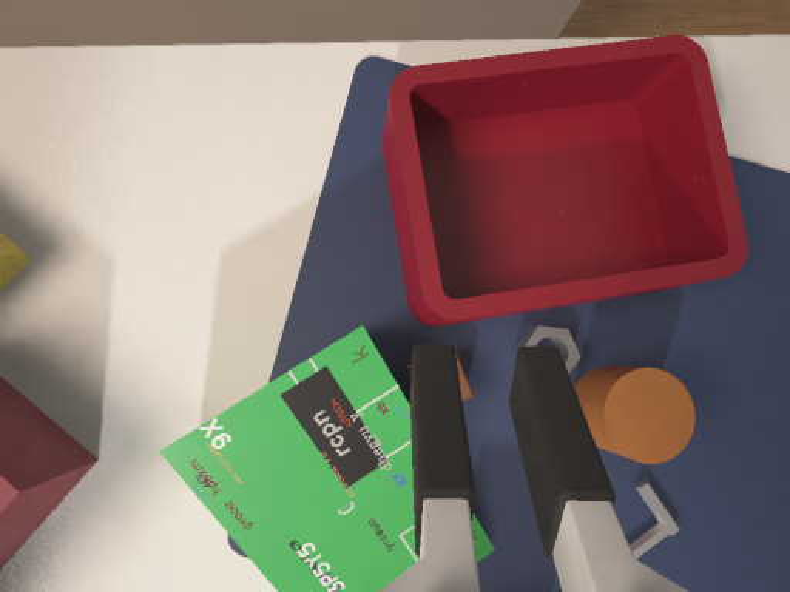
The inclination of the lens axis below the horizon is 83 deg.
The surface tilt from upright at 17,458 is 0 deg.
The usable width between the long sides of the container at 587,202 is 93 mm.
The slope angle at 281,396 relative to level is 26 deg.
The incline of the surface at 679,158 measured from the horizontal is 90 deg.
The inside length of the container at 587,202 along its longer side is 127 mm.
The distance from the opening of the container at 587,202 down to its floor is 49 mm.
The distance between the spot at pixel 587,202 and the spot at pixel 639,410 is 108 mm.
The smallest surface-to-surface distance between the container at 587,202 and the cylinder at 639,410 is 34 mm.
